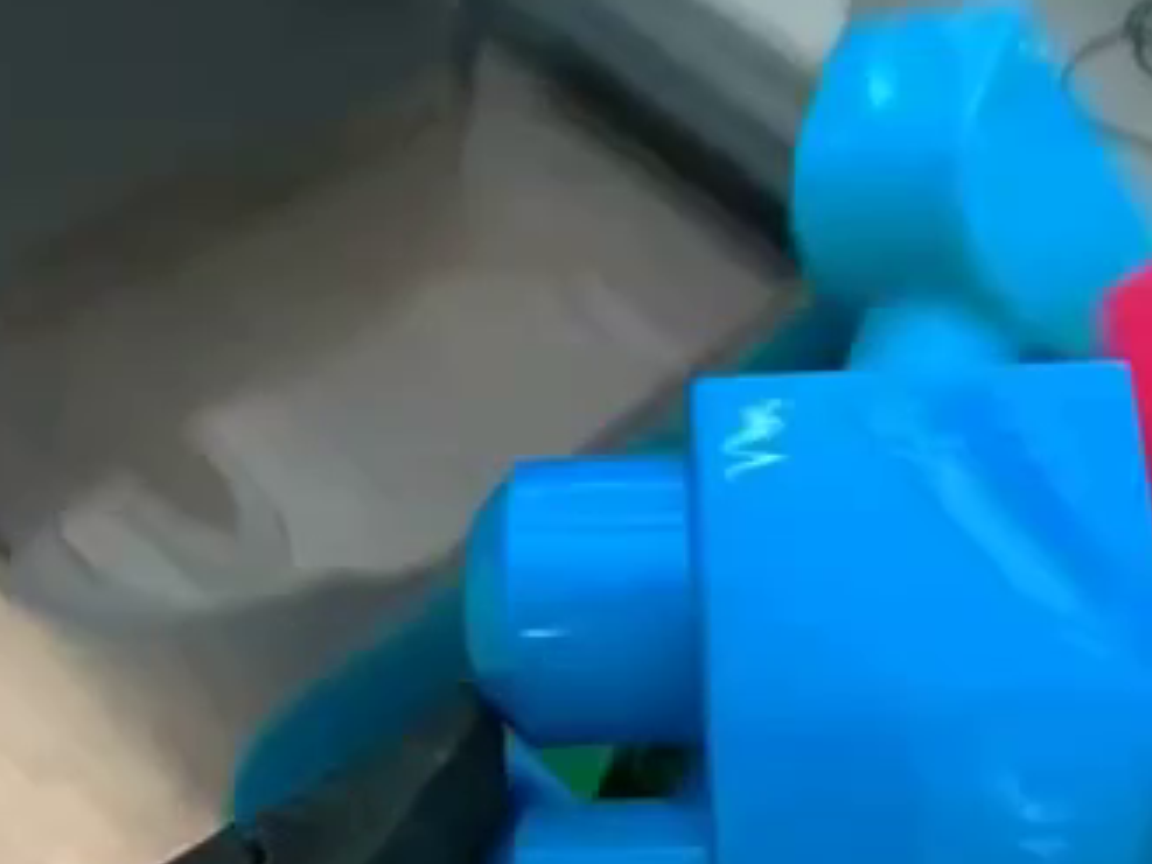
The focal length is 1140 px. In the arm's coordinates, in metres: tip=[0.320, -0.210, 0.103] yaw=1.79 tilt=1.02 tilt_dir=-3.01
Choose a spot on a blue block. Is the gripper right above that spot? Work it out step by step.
Blue block: pixel (943, 718)
Going straight down, the gripper lands at: (797, 721)
Gap right in the image ≈ 0.006 m
Gap up in the image ≈ -0.010 m
Image right, in the arm's axes = (cos(yaw), sin(yaw)) = (cos(1.79), sin(1.79)) = (-0.217, 0.976)
Image up, in the arm's axes = (-sin(yaw), cos(yaw)) = (-0.976, -0.217)
Move = gap right × image right + gap up × image up = 0.006 × (-0.217, 0.976) + (-0.010) × (-0.976, -0.217) = (0.008, 0.008) m
Target = tip + move = (0.320, -0.210) + (0.008, 0.008) = (0.328, -0.202) m
Length of the move = √(0.008² + 0.008²) = 0.011 m
Lined up (within 0.02 m)? 0.011 < 0.02, so yes
